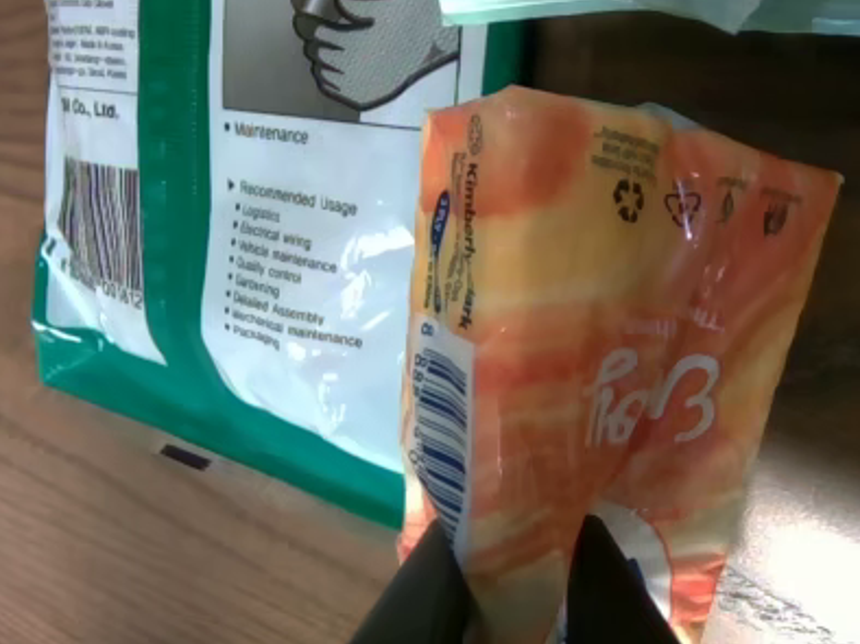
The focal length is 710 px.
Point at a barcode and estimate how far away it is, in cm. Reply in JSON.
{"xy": [101, 223], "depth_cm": 16.0}
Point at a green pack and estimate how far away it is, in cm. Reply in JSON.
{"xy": [258, 55], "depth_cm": 12.7}
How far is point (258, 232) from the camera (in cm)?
13.5
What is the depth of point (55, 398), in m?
0.221
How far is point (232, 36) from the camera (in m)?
0.129
